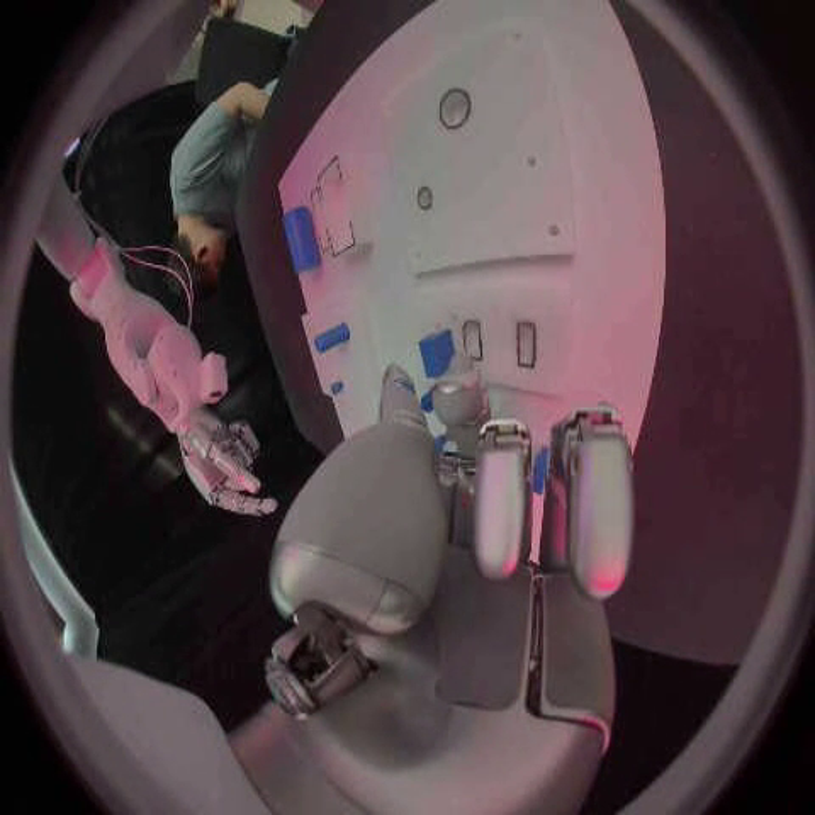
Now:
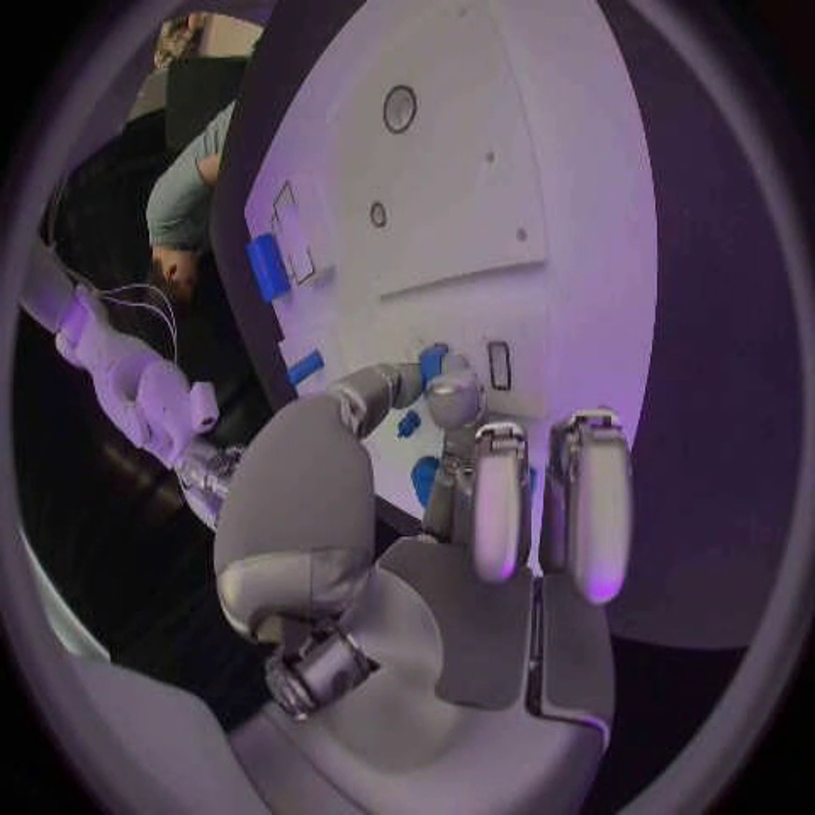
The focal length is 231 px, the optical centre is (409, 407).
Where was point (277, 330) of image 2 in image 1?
[302, 302]
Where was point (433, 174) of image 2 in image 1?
[480, 169]
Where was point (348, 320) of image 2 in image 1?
[381, 294]
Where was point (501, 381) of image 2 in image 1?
[526, 359]
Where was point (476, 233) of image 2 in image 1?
[514, 224]
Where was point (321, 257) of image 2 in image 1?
[362, 232]
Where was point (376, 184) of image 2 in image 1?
[425, 171]
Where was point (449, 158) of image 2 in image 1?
[495, 158]
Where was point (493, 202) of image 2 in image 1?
[531, 200]
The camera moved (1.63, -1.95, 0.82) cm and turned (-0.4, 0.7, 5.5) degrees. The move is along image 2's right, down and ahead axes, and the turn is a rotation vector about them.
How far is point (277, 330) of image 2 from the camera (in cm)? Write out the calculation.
Match in image 1: (302, 302)
Lens distortion: too large to triangulate
Depth ≈ 29.2 cm
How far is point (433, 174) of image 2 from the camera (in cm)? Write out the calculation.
Match in image 1: (480, 169)
Lens distortion: too large to triangulate
Depth ≈ 9.1 cm
